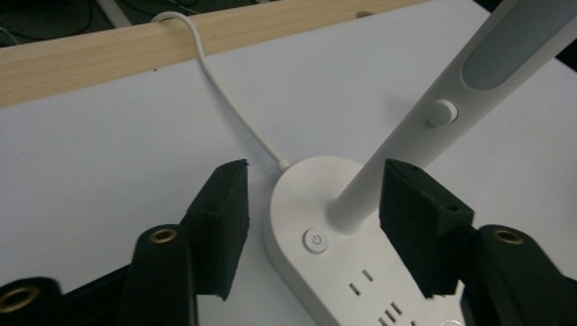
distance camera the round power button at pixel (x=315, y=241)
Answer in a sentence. I'd say 0.183 m.
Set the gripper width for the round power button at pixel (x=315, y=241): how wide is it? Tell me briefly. Something like 0.015 m.
